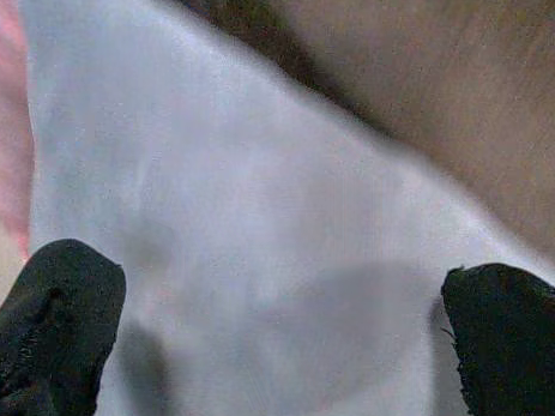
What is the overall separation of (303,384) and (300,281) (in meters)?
0.02

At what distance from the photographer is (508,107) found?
0.14 m

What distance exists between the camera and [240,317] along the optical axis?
11.6 cm

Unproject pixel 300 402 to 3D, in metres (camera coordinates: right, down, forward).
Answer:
(0.005, 0.046, 0.113)

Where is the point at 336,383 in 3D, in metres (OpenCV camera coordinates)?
(0.014, 0.041, 0.112)

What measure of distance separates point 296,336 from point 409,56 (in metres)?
0.09

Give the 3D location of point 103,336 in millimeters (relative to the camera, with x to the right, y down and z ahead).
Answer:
(-32, 23, 86)

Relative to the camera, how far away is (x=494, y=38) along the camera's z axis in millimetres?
140

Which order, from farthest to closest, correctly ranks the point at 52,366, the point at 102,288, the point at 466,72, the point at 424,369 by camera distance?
the point at 466,72
the point at 424,369
the point at 102,288
the point at 52,366

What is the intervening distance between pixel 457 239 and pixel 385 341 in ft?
0.11

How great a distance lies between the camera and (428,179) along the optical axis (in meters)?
0.13

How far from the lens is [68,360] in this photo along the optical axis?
7.0cm

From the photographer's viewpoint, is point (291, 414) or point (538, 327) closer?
point (538, 327)

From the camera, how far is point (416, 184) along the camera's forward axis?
0.425ft

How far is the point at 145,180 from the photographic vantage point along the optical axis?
12.8 cm

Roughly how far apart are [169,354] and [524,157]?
11.0 centimetres

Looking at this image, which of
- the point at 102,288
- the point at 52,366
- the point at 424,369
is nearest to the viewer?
the point at 52,366

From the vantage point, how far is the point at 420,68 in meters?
0.15

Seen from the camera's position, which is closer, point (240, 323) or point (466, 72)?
point (240, 323)

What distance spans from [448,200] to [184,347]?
0.08m

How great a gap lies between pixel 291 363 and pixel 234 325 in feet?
0.05

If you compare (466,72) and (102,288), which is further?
(466,72)

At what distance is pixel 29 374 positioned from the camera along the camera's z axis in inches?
2.37
